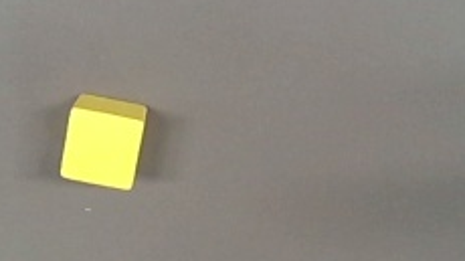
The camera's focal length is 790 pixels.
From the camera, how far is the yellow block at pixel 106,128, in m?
0.522 metres
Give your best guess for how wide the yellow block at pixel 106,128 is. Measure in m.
0.048 metres
